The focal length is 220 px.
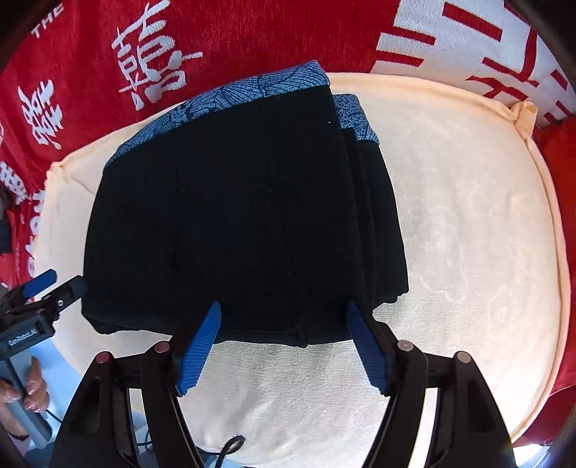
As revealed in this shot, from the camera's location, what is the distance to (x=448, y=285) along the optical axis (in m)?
0.147

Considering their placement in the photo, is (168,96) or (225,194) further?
(168,96)

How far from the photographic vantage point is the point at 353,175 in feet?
0.441

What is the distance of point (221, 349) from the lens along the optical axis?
174mm

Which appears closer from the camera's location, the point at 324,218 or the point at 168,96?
the point at 324,218

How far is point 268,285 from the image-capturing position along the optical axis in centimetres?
13.0

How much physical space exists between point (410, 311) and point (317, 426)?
13.1cm

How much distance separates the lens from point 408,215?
0.164 m

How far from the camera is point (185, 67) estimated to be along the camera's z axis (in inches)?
6.67

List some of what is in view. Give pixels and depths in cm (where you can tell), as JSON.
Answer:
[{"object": "black cable", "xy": [230, 446]}, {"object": "pants", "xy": [244, 202], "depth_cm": 14.2}, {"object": "cream towel", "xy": [468, 234], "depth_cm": 15.0}]

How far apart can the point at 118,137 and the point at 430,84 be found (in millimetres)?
472

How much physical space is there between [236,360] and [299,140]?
18.0 centimetres

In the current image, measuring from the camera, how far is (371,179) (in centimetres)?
13.7

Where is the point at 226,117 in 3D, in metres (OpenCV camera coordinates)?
(-0.048, -0.106, 0.158)

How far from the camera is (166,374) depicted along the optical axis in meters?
0.060

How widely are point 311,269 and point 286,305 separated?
2.5cm

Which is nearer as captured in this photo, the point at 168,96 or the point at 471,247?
the point at 471,247

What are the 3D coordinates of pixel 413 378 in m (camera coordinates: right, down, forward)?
(0.042, 0.043, 0.054)
